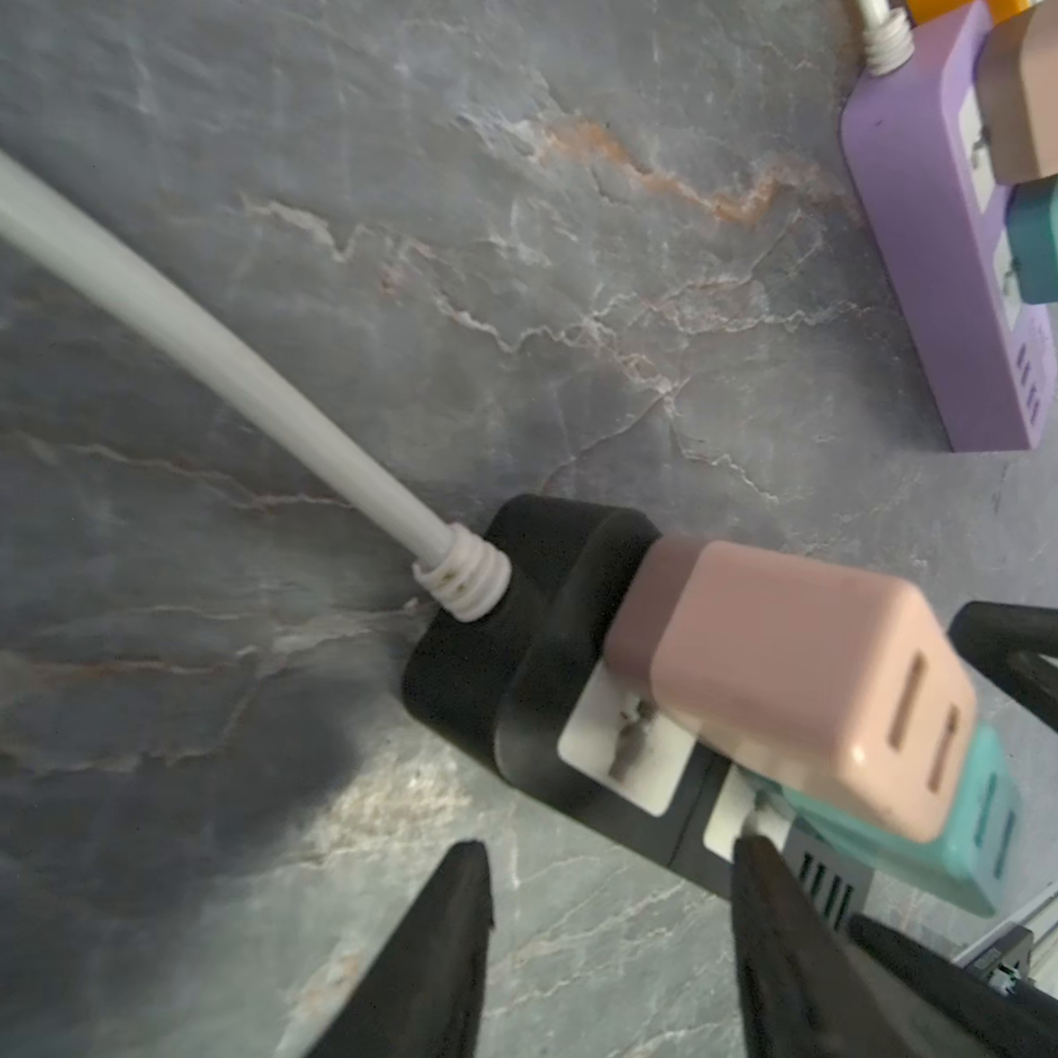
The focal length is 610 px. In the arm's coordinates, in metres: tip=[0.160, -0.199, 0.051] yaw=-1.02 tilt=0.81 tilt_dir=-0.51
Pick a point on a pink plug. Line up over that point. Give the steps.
Pink plug: pixel (801, 681)
Where the gripper would land: (457, 779)
Gap right in the picture ≈ 0.012 m
Gap up in the picture ≈ 0.034 m
Picture right, in the arm's axes = (cos(yaw), sin(yaw)) = (cos(-1.02), sin(-1.02)) = (0.523, -0.852)
Picture up, in the arm's axes = (-sin(yaw), cos(yaw)) = (0.852, 0.523)
Move = gap right × picture right + gap up × picture up = 0.012 × (0.523, -0.852) + 0.034 × (0.852, 0.523) = (0.035, 0.008) m
New position = tip + move = (0.160, -0.199) + (0.035, 0.008) = (0.195, -0.191) m
Distance to move = √(0.035² + 0.008²) = 0.036 m
Already lined up (within 0.02 m)? 0.036 ≥ 0.02, so no
